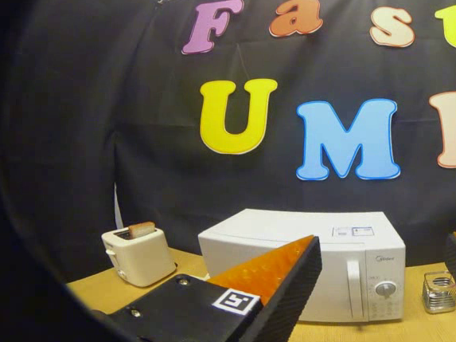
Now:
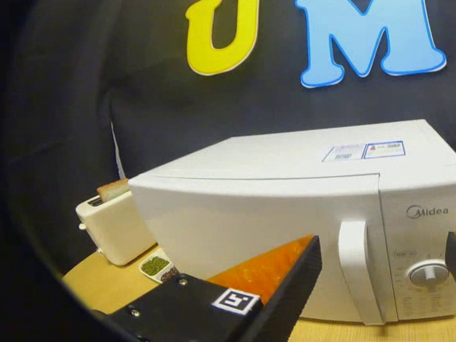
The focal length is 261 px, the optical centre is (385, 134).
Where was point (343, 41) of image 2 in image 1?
[330, 150]
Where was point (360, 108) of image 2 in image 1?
[337, 198]
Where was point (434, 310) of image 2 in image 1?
[389, 314]
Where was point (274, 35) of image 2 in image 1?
[277, 131]
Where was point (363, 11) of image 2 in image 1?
[346, 129]
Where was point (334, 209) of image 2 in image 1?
[342, 256]
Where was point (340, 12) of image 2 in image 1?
[330, 127]
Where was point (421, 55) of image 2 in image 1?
[383, 167]
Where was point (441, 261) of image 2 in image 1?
[391, 282]
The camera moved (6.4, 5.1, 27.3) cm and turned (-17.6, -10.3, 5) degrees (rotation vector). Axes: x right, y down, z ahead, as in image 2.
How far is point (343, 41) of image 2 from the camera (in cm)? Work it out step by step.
In image 1: (330, 150)
Lens distortion: too large to triangulate
Depth ≈ 56.9 cm
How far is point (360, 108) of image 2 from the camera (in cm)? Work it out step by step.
In image 1: (337, 198)
Lens distortion: too large to triangulate
Depth ≈ 59.3 cm
